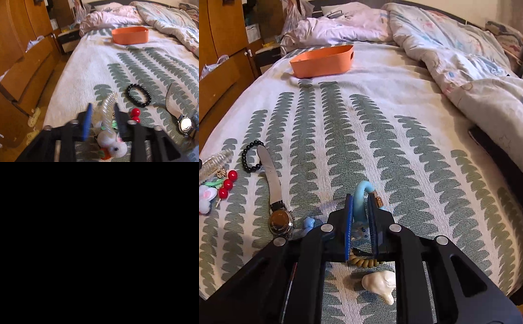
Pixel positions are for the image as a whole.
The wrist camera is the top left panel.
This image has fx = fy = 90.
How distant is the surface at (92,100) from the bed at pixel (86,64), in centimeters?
16.6
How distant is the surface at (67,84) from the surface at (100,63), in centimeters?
13.8
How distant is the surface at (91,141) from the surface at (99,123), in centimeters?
4.2
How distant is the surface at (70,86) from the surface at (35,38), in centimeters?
112.3
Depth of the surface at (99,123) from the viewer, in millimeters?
165
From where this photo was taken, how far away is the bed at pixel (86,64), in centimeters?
33.3
